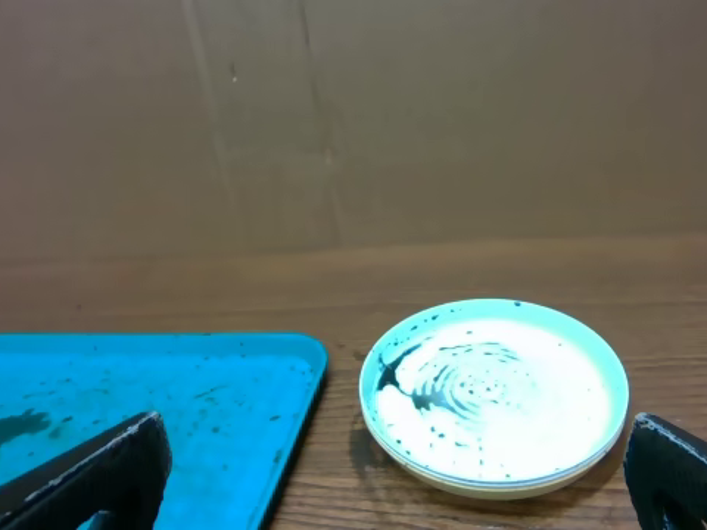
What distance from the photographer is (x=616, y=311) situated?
0.420 meters

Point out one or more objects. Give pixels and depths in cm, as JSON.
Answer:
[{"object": "plates", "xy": [495, 398], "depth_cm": 33.1}]

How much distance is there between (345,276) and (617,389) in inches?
13.21

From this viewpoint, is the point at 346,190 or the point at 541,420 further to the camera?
the point at 346,190

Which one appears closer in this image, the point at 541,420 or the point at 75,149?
the point at 541,420

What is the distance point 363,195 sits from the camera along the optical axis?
2.034 ft

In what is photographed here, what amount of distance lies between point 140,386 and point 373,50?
421mm

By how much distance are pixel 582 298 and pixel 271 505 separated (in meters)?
0.333

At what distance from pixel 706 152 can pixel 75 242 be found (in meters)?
0.854

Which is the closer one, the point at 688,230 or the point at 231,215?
the point at 688,230

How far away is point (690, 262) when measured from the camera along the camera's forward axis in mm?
477

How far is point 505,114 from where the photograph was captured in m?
0.538

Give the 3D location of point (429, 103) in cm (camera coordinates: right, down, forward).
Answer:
(9.0, -18.9, 55.2)

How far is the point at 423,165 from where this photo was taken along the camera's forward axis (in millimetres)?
585

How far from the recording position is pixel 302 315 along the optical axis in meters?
0.504

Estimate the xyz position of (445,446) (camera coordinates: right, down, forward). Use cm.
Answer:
(6.0, 11.7, 30.3)

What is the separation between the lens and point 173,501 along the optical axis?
31.1 centimetres

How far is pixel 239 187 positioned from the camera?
0.653 m
